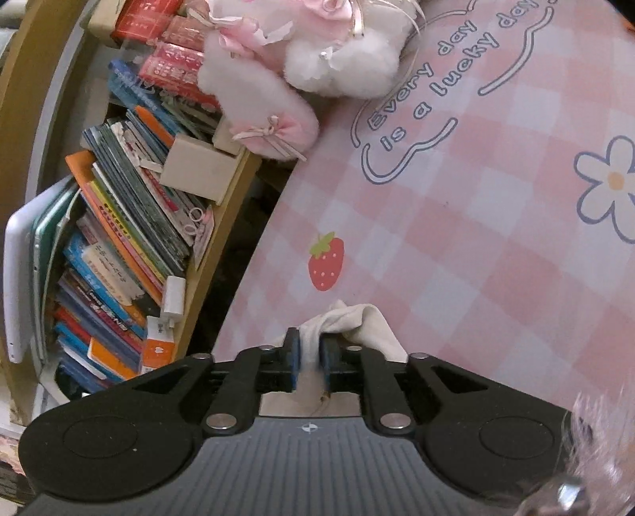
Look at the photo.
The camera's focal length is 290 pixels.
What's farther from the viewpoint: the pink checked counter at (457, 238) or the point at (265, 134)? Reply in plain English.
I'd go with the point at (265, 134).
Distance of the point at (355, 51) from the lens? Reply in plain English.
It's about 13.6 cm away.
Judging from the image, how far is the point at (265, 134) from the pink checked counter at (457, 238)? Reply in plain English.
Estimated: 17.0 cm.
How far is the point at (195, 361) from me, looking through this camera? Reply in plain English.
Depth: 8.4 cm.
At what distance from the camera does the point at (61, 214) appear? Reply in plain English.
Its depth is about 25.6 cm.
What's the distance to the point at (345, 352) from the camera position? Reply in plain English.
Its depth is about 9.7 cm.
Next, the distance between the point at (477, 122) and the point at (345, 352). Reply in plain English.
Approximately 12.3 cm.
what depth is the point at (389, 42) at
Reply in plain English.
About 13.3 cm from the camera.
